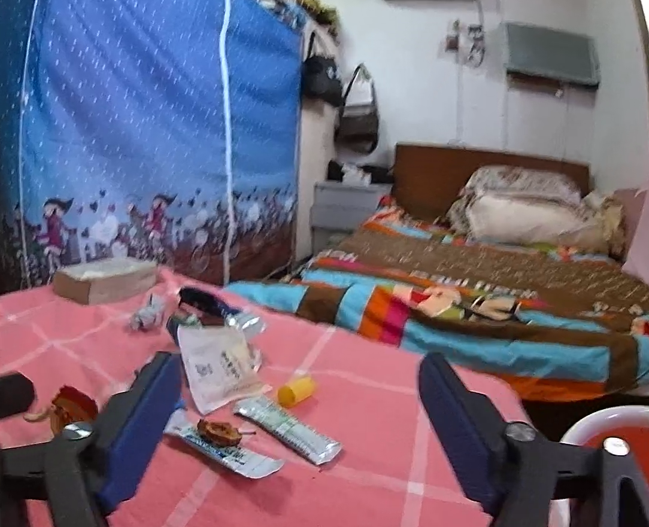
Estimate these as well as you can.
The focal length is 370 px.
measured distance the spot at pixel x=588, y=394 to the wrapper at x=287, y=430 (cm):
56.3
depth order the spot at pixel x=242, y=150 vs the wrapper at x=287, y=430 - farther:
spot at pixel x=242, y=150
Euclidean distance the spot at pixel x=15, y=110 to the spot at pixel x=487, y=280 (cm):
139.8
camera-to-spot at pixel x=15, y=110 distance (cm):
56.9
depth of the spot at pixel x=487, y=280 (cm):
109.9
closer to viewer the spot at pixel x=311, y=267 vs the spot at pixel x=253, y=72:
spot at pixel x=311, y=267
